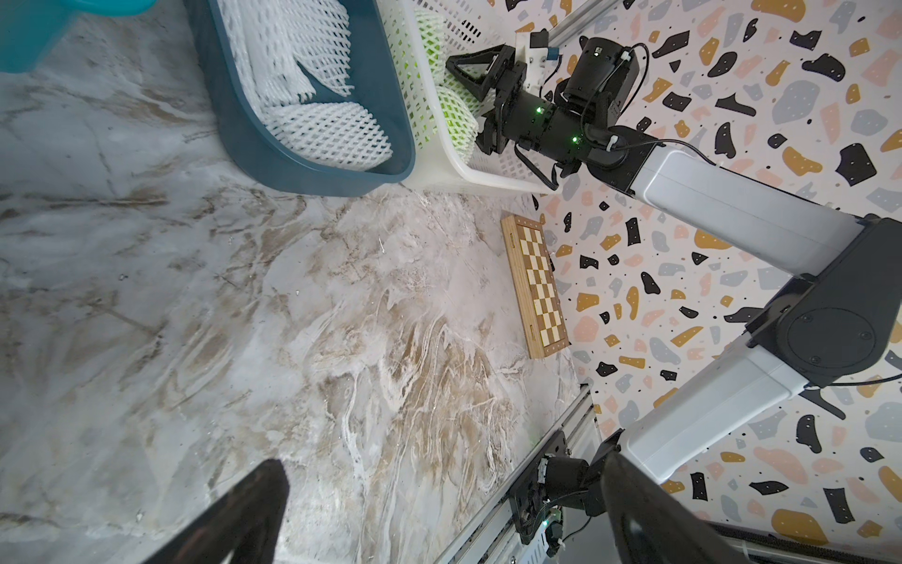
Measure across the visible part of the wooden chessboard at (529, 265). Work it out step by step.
Physical span ≈ 23.5 cm
Edges: (518, 216), (550, 353)
Apparent span = √((550 − 518)² + (353 − 216)²) = 141 px
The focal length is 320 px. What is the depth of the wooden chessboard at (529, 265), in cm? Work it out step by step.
Distance = focal length × physical span / apparent span = 320 × 23.5 / 141 = 53.3 cm
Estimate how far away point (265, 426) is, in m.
0.225
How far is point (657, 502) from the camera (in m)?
0.072
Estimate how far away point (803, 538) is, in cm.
56.4
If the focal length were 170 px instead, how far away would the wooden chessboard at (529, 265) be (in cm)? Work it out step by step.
Distance = focal length × physical span / apparent span = 170 × 23.5 / 141 = 28.3 cm
